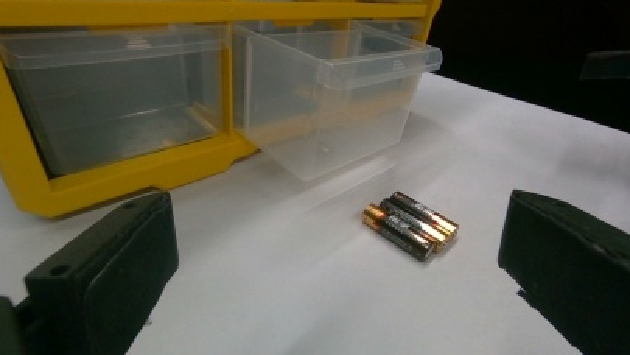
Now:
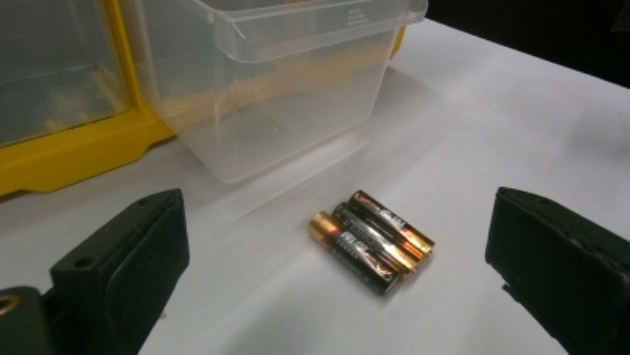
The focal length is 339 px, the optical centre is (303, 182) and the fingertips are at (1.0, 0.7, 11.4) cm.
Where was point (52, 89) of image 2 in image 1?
[163, 119]
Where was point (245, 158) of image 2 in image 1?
[319, 162]
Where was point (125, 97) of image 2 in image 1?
[219, 124]
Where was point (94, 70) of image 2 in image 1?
[190, 107]
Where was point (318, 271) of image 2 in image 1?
[370, 246]
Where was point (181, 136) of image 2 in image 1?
[265, 150]
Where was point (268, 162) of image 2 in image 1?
[332, 167]
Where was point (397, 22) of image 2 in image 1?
[422, 69]
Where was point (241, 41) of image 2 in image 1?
[335, 77]
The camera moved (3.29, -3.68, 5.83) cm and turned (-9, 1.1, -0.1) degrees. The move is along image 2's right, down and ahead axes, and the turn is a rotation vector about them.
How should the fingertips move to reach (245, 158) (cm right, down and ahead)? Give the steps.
Match in image 1: (319, 162)
Lens distortion: small
Without the rotation = (319, 162) rotated by (9, -1.1, 0.1) degrees = (313, 108)
Shift in x = 313 - 245 = 68 px
Pixels from centre = 313 - 303 = 10 px
Depth = (focal length * move right - pixels from centre * move ahead) / shift = (339 * 3.29 - 10 * 5.83) / 68 = (1115.31 - 58.3) / 68 = 1057.01 / 68 = 15.5 cm
Right of the camera = (x - centre x) * depth / focal length = (245 - 303) * 15.5 / 339 = -2.7 cm
Down from the camera = (y - centre y) * depth / focal length = (158 - 182) * 15.5 / 339 = -1.1 cm
Offset = (right, down, depth) - fingertips = (-2.7, -1.1, 15.5) - (1.0, 0.7, 11.4) = (-3.7, -1.8, 4.1) cm
Is that point where the fingertips would close? no
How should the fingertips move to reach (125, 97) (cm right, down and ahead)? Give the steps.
Match in image 1: (219, 124)
Lens distortion: small
Without the rotation = (219, 124) rotated by (9, -1.1, 0.1) degrees = (209, 67)
Shift in x = 209 - 125 = 84 px
Pixels from centre = 209 - 303 = -94 px
Depth = (focal length * move right - pixels from centre * move ahead) / shift = (339 * 3.29 - (-94) * 5.83) / 84 = (1115.31 - (-548.02)) / 84 = 1663.33 / 84 = 19.8 cm
Right of the camera ≈ -10.5 cm
Down from the camera ≈ -5.0 cm
Offset = (right, down, depth) - fingertips = (-10.5, -5.0, 19.8) - (1.0, 0.7, 11.4) = (-11.5, -5.7, 8.4) cm
Is that point where the fingertips would close? no
